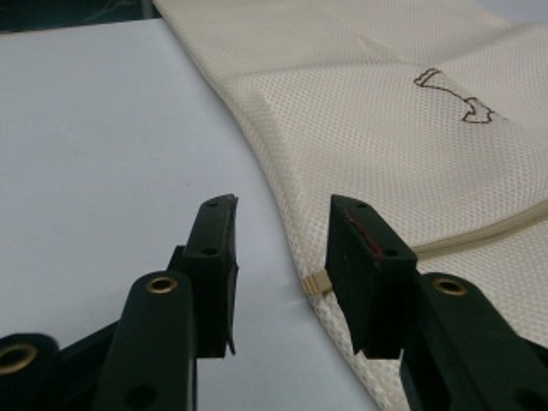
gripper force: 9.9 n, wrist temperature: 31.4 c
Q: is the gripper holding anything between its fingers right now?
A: no, it's empty
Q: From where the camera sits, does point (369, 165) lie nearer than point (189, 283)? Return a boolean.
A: false
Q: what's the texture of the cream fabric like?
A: it has a fine mesh texture with lots of tiny holes.
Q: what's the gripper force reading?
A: the gripper force is 9.9 n.
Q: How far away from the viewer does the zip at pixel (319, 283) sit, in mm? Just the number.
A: 198
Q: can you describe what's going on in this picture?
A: a black two-fingered gripper is open above a pale, smooth surface. on the right there's a cream mesh fabric item, maybe a laundry bag, with a zip along it and a dark outline drawing on it. a dark area shows in the top left corner.
